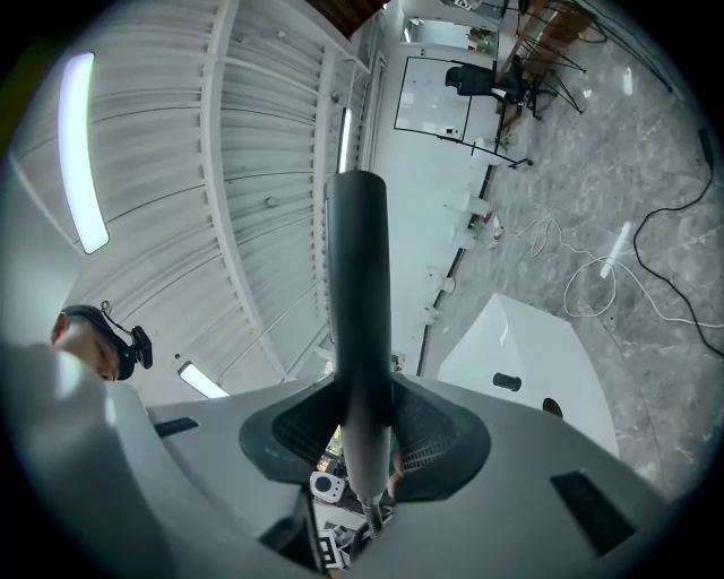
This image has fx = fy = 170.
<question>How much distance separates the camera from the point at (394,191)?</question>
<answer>~337.1 centimeters.</answer>
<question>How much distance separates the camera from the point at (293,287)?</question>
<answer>~294.8 centimeters.</answer>
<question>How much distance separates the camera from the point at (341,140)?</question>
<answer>~209.6 centimeters.</answer>
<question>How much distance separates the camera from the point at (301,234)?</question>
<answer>~265.8 centimeters.</answer>
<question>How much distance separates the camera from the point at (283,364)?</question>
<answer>~321.9 centimeters.</answer>
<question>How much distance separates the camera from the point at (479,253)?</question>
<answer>~247.7 centimeters.</answer>
